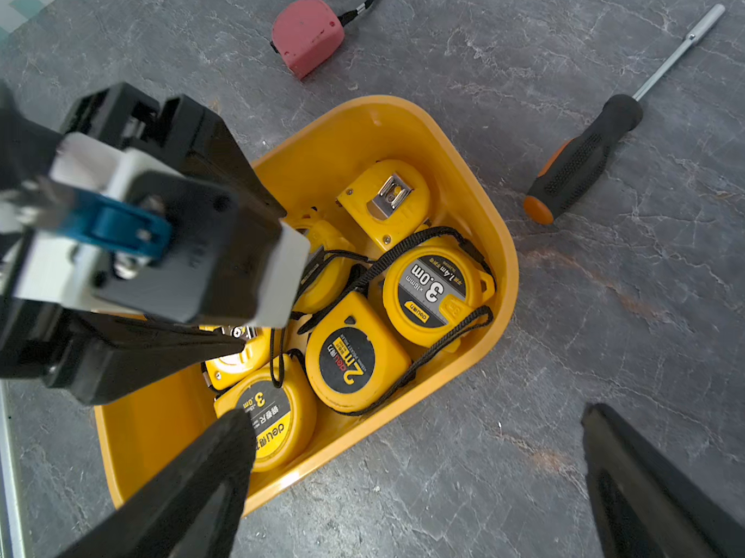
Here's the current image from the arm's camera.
A grasp on the tape measure seen at (x=358, y=358) requires a jaw opening of about 0.056 m.
The distance from the camera to the tape measure seen at (x=358, y=358) is 0.219 m.
Measured point to point, the tape measure seen at (x=358, y=358) and the screwdriver seen at (x=576, y=166) are 0.172 m apart.
